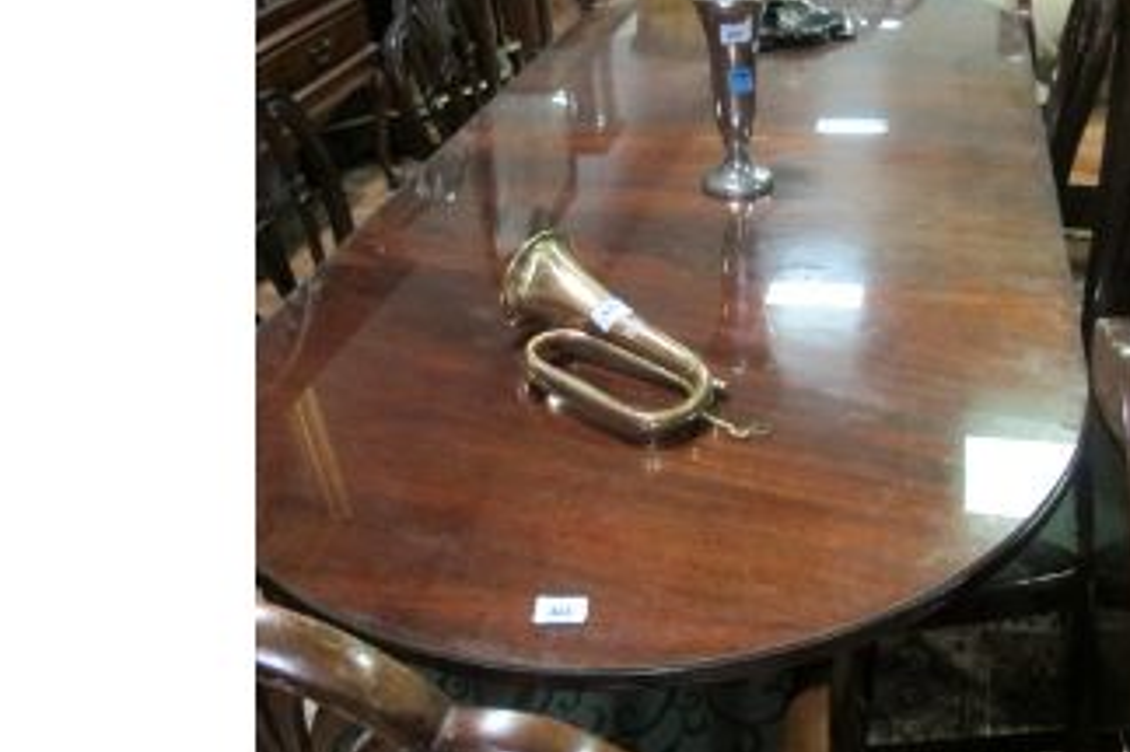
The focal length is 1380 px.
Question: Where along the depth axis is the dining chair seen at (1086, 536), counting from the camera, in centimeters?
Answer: 138.4 cm

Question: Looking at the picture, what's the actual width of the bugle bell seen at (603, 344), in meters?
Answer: 0.108 m

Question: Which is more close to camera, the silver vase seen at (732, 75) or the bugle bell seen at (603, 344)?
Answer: The bugle bell

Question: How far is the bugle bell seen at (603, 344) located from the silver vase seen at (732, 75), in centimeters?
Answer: 41.3 cm

